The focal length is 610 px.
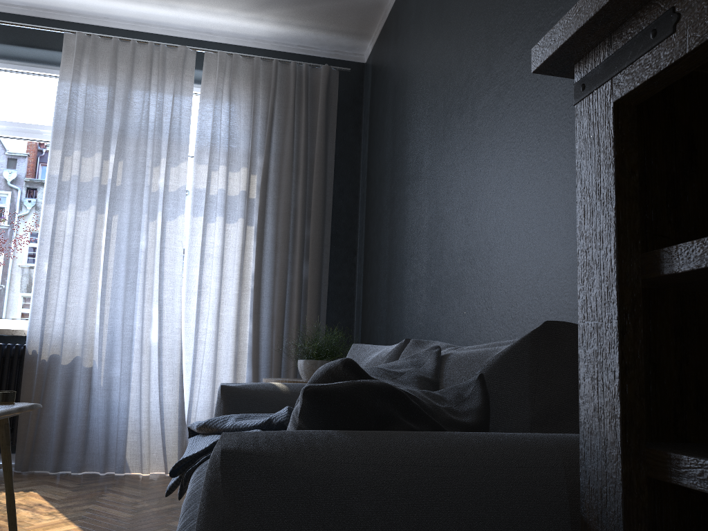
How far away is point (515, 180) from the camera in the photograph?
1.99m

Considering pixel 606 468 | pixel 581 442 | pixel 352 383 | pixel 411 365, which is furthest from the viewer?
pixel 411 365

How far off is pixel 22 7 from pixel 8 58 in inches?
14.6

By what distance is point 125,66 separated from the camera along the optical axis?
4058 millimetres

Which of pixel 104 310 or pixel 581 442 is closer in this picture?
pixel 581 442

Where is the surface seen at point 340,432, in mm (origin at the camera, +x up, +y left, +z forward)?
(-227, 19, 886)

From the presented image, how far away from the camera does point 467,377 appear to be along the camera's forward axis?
4.26 feet

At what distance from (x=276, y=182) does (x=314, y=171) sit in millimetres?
268

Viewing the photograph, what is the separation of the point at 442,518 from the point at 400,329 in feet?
7.85

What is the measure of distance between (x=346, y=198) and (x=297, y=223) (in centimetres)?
50

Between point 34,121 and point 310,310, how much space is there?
2340mm

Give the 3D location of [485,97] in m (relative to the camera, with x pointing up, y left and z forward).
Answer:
(0.66, -0.49, 2.29)

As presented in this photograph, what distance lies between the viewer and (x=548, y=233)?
1756mm

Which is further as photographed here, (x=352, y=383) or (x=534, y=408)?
(x=534, y=408)

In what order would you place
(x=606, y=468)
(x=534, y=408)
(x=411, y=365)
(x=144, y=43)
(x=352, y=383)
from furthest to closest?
1. (x=144, y=43)
2. (x=411, y=365)
3. (x=534, y=408)
4. (x=352, y=383)
5. (x=606, y=468)

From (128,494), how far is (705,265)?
3133mm

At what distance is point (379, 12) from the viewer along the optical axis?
4.03 metres

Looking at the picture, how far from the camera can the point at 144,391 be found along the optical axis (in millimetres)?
3724

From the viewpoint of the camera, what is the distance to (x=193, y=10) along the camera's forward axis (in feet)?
13.4

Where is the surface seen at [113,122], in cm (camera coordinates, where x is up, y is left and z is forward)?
(100, 156, 399)

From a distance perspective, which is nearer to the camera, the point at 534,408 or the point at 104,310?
the point at 534,408

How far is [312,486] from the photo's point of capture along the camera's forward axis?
0.77 meters

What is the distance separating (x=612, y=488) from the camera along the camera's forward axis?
723 millimetres
